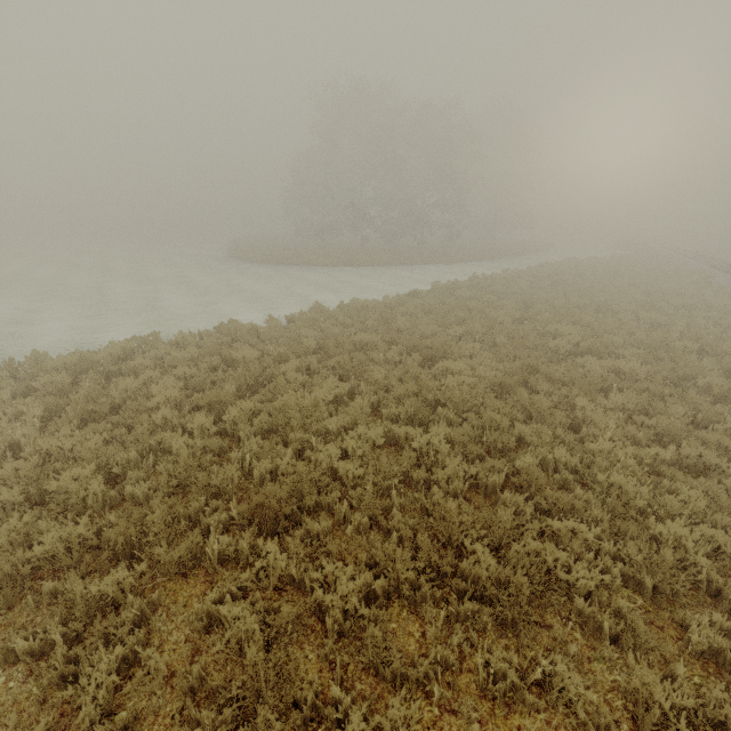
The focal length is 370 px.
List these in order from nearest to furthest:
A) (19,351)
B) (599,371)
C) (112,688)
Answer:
(112,688), (599,371), (19,351)

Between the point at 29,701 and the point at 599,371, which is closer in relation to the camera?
the point at 29,701

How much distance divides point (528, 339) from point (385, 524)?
8306mm

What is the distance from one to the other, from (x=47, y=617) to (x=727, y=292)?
93.0ft

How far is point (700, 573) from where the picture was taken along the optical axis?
4.32 meters

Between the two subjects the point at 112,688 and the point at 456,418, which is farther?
the point at 456,418

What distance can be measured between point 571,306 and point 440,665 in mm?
15060

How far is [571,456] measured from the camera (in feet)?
21.2

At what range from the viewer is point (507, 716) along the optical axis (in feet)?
10.6

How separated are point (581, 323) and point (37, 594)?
16502 millimetres

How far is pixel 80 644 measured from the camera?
12.1 ft

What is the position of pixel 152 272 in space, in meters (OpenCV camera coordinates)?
(-15.85, -6.92, 27.19)

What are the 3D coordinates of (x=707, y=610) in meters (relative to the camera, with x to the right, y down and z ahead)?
(3.74, 2.68, 3.99)

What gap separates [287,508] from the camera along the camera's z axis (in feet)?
15.6

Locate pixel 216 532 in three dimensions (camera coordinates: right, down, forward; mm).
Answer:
(-1977, 2219, 4848)

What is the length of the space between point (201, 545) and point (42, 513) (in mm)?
2436

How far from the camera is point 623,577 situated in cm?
439

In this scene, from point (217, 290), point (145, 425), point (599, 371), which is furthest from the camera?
point (217, 290)
